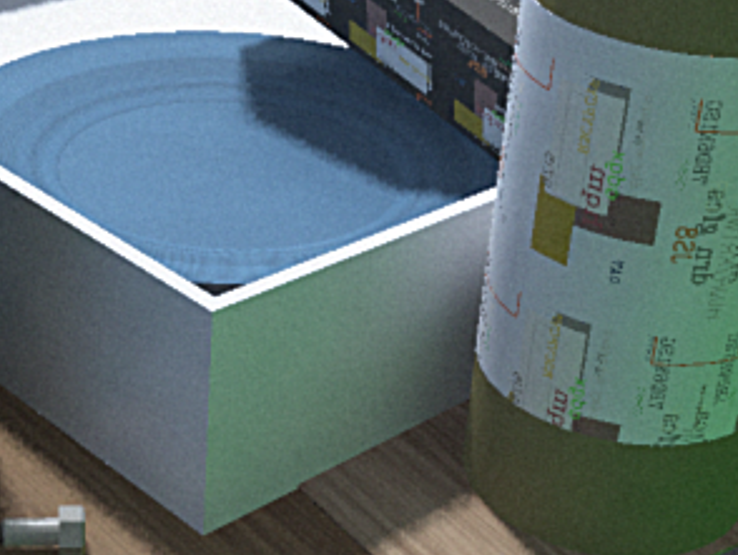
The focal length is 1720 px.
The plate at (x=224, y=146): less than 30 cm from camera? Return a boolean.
false
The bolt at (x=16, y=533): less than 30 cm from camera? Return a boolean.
false
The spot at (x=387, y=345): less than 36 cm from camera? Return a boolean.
false
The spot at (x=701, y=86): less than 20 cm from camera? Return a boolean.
false
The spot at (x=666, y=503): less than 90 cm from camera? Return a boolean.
true
